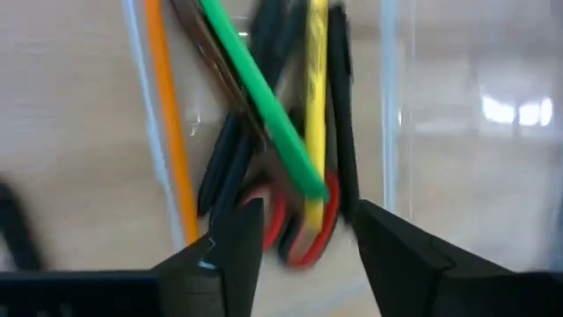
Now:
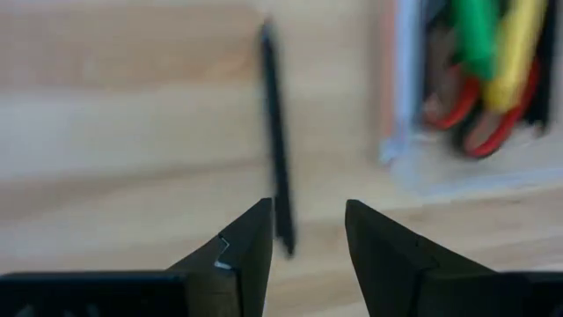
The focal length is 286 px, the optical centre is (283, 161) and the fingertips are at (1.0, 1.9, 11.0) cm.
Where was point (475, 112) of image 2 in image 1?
[292, 225]
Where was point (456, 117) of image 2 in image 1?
[273, 234]
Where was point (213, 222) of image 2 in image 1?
out of view
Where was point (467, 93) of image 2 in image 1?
[279, 209]
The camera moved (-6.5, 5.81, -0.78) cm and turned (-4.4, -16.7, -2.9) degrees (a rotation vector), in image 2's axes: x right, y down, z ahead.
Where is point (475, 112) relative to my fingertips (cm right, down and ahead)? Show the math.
In image 1: (292, 225)
Lens distortion: small
Without the rotation = (292, 225) rotated by (4.4, 16.7, 2.9) degrees = (375, 207)
Parallax in x = 375 - 475 = -100 px
Pixels from centre = 375 - 283 = 92 px
Depth = (focal length * move right - pixels from centre * move ahead) / parallax = (286 * (-6.5) - 92 * (-0.78)) / (-100) = (-1859 - (-71.76)) / (-100) = -1787.24 / (-100) = 17.9 cm
Right of the camera = (x - centre x) * depth / focal length = (475 - 283) * 17.9 / 286 = 12.0 cm
Down from the camera = (y - centre y) * depth / focal length = (112 - 161) * 17.9 / 286 = -3.1 cm
Offset = (right, down, depth) - fingertips = (12.0, -3.1, 17.9) - (1.0, 1.9, 11.0) = (11.0, -5.0, 6.9) cm
Between the fingers? no
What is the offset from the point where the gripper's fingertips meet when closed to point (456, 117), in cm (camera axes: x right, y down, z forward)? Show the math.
In image 1: (273, 234)
Lens distortion: small
Without the rotation = (273, 234) rotated by (4.4, 16.7, 2.9) degrees = (354, 214)
Parallax in x = 354 - 456 = -102 px
Pixels from centre = 354 - 283 = 71 px
Depth = (focal length * move right - pixels from centre * move ahead) / parallax = (286 * (-6.5) - 71 * (-0.78)) / (-102) = (-1859 - (-55.38)) / (-102) = -1803.62 / (-102) = 17.7 cm
Right of the camera: about 10.9 cm
Down from the camera: about -2.7 cm
Offset = (right, down, depth) - fingertips = (10.9, -2.7, 17.7) - (1.0, 1.9, 11.0) = (9.9, -4.6, 6.7) cm
Between the fingers? no
